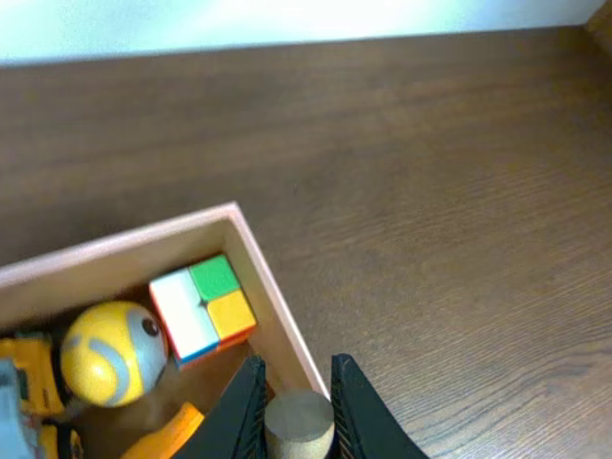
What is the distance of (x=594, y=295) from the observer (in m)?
0.415

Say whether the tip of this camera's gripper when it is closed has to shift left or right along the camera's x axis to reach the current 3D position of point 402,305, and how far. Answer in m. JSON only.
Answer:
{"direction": "right", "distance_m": 0.083}

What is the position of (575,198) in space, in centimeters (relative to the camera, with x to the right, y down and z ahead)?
(31.1, -3.6, 47.6)

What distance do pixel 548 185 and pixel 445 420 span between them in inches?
11.98

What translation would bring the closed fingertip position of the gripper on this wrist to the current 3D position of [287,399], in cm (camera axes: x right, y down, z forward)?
(-0.2, 0.1, -1.0)

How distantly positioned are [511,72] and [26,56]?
566mm

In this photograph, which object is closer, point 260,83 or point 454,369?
point 454,369

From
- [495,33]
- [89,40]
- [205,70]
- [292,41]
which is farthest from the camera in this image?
[495,33]

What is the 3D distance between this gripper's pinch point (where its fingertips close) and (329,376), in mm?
226

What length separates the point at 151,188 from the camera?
337 millimetres

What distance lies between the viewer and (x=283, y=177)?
0.378 meters

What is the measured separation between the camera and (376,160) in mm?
418

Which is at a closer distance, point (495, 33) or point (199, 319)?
point (199, 319)

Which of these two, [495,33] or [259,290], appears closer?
[259,290]

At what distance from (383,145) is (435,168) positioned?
6.1 cm

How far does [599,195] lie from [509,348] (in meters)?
0.260

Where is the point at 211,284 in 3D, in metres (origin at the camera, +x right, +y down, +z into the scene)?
(-0.059, 0.035, 0.258)

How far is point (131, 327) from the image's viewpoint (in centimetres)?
23.0

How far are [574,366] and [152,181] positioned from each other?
1.325 feet

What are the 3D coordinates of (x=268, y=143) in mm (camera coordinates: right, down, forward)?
(-36, -81, 392)

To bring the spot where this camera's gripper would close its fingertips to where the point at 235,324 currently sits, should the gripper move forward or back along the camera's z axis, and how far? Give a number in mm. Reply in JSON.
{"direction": "forward", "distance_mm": 156}

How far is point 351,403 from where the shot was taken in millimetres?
71

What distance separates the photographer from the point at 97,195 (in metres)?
0.322

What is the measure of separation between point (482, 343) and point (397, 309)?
82 mm

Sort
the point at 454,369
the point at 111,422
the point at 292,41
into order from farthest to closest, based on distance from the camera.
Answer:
the point at 292,41 > the point at 454,369 > the point at 111,422

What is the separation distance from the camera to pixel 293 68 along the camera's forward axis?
1.470 ft

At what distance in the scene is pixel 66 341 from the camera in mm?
225
